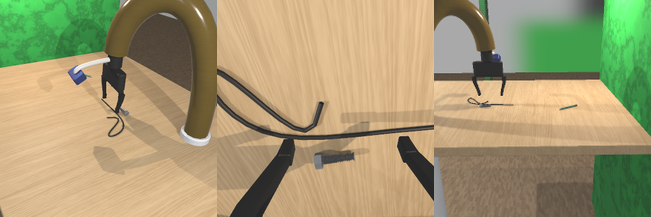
The z-distance from the camera to the bolt at [331, 159] is twenty-one centimetres.
Seen from the camera, the spot at [336, 86] lies at a depth of eighteen centimetres.
The depth of the spot at [366, 154] minus the depth of the spot at [310, 98] comes out to four centimetres.
Measured from the camera, the spot at [359, 68] is seventeen centimetres away.
The spot at [258, 27] has a depth from the camera of fifteen centimetres.
Looking at the spot at [237, 151] and the spot at [346, 2], the one further back is the spot at [237, 151].
The spot at [237, 151] and the bolt at [331, 159] sit about ten centimetres from each other.
